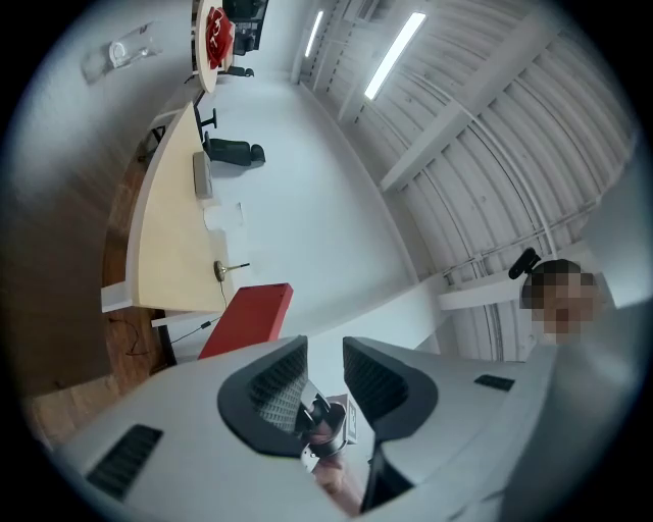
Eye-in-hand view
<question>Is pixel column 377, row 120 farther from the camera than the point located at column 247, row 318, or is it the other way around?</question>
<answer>Pixel column 377, row 120</answer>
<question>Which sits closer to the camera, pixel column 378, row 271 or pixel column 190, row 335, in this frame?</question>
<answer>Pixel column 190, row 335</answer>
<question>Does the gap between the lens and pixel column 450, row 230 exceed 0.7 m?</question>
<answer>Yes</answer>
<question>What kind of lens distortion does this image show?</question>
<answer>Wide-angle fisheye distortion</answer>
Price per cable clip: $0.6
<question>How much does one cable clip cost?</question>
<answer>One cable clip costs $0.6.</answer>
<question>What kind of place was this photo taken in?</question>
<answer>It was taken indoors, in a workspace with white walls and an exposed white ceiling.</answer>
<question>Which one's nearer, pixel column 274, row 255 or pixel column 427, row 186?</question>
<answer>Pixel column 274, row 255</answer>
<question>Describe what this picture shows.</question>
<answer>A sideways fisheye view of a room shows black gripper fingers in the foreground, a light wooden table, a red object, a dark chair and a person whose face is pixelated.</answer>
